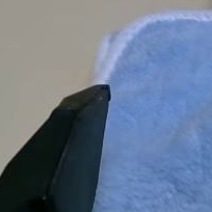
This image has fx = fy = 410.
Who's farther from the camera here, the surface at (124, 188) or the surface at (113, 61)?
The surface at (113, 61).
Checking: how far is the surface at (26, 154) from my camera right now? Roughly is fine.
9 cm.
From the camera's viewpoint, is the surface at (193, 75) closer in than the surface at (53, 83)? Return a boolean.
True
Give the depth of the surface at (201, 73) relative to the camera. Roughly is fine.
22 cm.
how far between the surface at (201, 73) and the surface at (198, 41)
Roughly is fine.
2 cm.
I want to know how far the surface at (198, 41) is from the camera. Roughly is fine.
23 cm.
